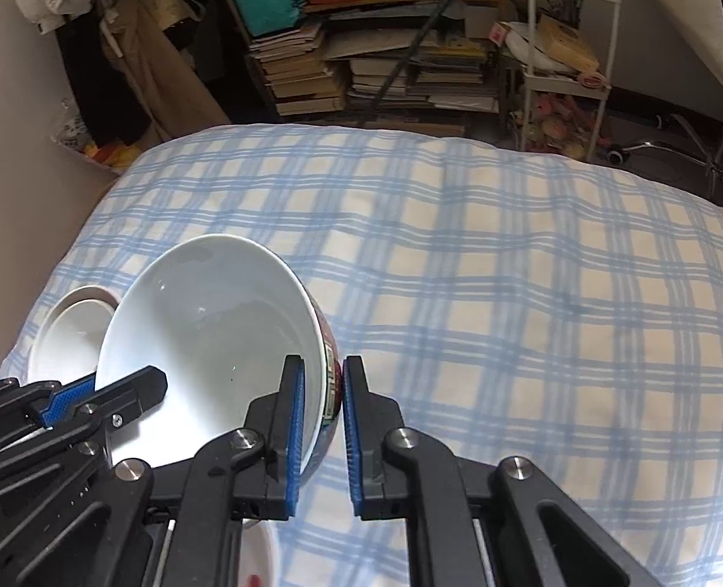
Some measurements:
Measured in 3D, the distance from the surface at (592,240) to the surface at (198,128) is 42.6 in.
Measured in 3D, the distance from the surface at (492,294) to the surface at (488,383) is 2.7 in.
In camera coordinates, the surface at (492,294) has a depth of 10.4 in.
